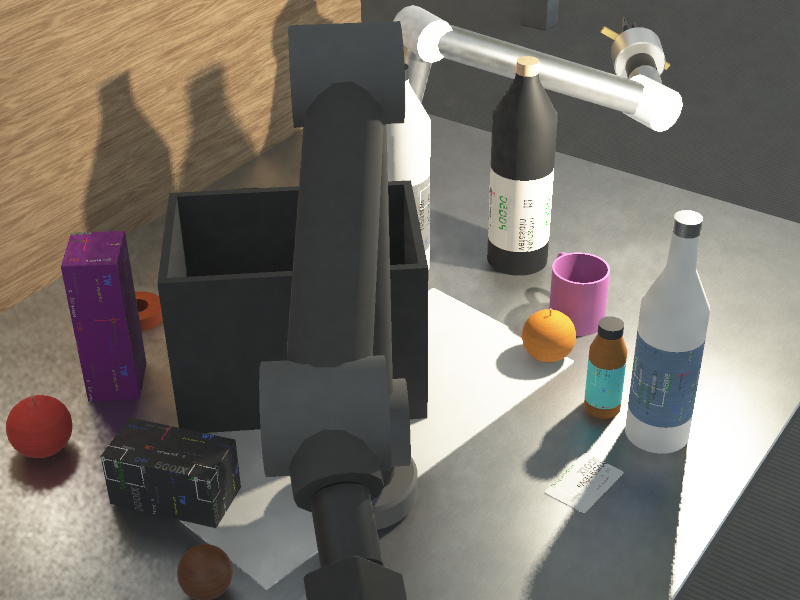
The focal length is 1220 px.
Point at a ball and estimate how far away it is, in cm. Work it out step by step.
Location: (204, 572)
Edge pixels: (177, 572), (232, 572)
Size in pixels = 232 - 177 = 55 px
Actual size ≈ 5.5 cm
Distance from the camera = focal length · actual size / size in pixels = 1220 · 5.5 / 55 = 122.0 cm
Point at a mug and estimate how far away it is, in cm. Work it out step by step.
Location: (580, 296)
Edge pixels: (576, 330), (582, 253)
Size in pixels = √((582 - 576)² + (330 - 253)²) = 77 px
Actual size ≈ 10.6 cm
Distance from the camera = focal length · actual size / size in pixels = 1220 · 10.6 / 77 = 167.9 cm
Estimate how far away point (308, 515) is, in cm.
135.1
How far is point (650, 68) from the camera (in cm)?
188.1
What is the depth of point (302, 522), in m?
1.34
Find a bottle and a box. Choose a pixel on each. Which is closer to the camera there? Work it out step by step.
Bottle: at (521, 174), depth ≈ 164.8 cm
Box: at (172, 472), depth ≈ 130.5 cm
Comparison: 130.5 < 164.8
Closer: box
